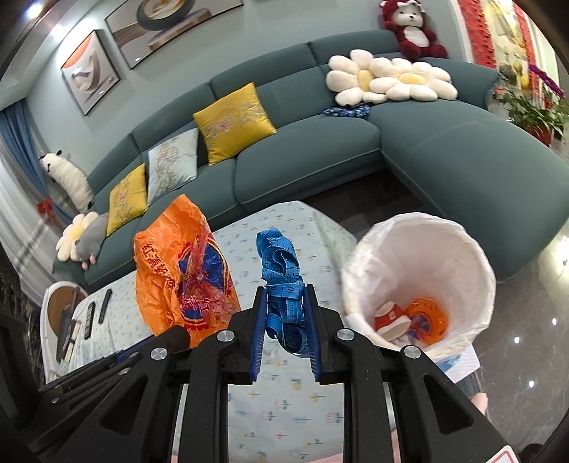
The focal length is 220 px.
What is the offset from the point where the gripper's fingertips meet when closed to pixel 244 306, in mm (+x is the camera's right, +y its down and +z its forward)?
(-83, 94, 286)

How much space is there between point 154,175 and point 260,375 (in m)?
1.353

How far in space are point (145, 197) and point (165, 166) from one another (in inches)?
11.60

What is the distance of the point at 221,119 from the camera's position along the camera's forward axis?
1132mm

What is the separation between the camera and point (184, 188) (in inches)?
44.57

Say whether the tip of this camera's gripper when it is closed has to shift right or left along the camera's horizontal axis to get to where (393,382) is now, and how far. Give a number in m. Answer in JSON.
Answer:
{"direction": "right", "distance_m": 0.040}

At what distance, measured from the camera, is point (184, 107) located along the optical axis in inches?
48.26

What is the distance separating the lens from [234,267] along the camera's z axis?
500mm

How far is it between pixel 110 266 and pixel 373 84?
1.999m

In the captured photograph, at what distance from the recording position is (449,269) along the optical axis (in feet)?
1.174

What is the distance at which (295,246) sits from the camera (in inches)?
18.59

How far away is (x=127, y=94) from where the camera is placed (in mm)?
1109

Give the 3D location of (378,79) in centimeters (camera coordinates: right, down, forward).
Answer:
(56.5, -97.7, 100.3)

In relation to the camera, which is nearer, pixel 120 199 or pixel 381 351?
pixel 381 351

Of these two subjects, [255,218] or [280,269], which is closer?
[280,269]

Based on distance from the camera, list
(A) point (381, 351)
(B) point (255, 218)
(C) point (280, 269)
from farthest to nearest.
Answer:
(B) point (255, 218) → (C) point (280, 269) → (A) point (381, 351)

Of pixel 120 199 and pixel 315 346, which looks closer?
pixel 315 346

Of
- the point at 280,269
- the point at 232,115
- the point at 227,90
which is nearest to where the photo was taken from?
the point at 280,269

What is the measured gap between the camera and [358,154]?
88.3 centimetres

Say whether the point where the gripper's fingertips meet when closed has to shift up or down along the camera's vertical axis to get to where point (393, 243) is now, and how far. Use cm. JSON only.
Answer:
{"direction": "up", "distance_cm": 2.9}

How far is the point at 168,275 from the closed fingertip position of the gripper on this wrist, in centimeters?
9.8

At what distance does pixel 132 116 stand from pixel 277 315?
1941 mm

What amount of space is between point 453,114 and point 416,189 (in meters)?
0.470

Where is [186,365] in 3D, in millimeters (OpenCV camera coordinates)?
(-38, 47, 67)

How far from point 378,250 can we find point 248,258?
28.5cm

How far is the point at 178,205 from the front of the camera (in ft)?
0.584

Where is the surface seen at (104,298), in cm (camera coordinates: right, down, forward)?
(-73.1, 23.7, 64.1)
